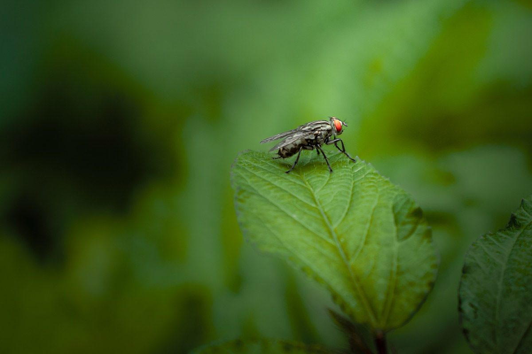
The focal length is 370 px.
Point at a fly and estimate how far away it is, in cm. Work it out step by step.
Location: (309, 139)
Endpoints: (260, 143), (346, 125)
Size in pixels = √((346 − 260)² + (143 − 125)²) = 88 px
Actual size ≈ 1.2 cm
Distance from the camera = focal length × actual size / size in pixels = 370 × 1.2 / 88 = 5.0 cm
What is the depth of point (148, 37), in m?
0.057
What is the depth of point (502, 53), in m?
0.045
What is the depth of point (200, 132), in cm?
5.1
